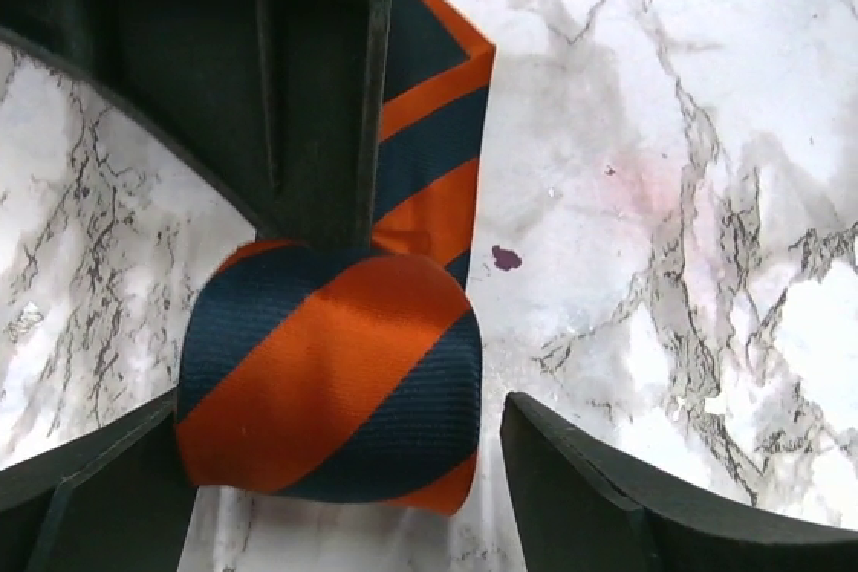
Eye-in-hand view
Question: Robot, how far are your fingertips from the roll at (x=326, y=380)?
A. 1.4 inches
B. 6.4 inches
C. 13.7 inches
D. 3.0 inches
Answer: A

